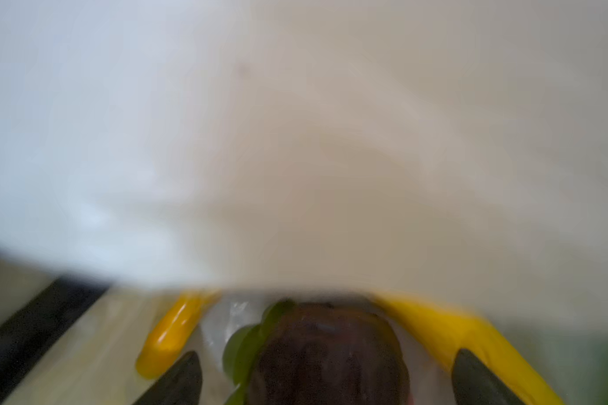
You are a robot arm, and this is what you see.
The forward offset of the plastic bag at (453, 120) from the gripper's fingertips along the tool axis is 100 millimetres.
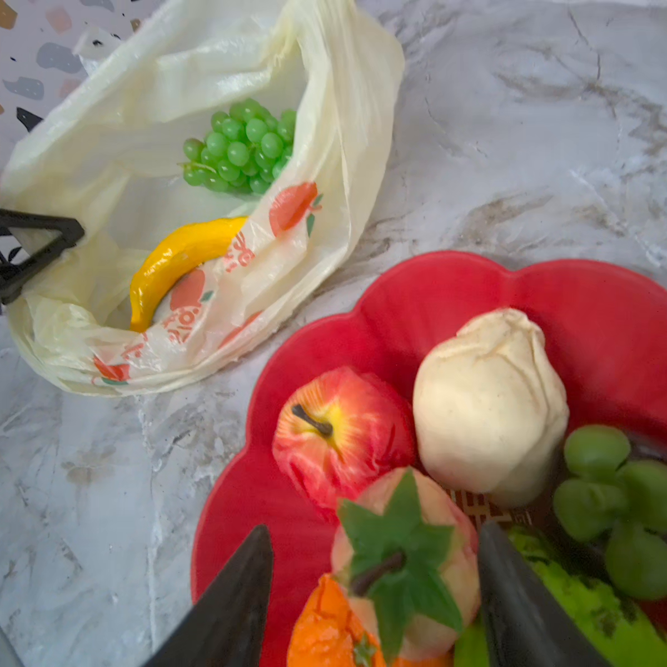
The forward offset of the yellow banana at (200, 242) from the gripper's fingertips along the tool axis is 266 millimetres.
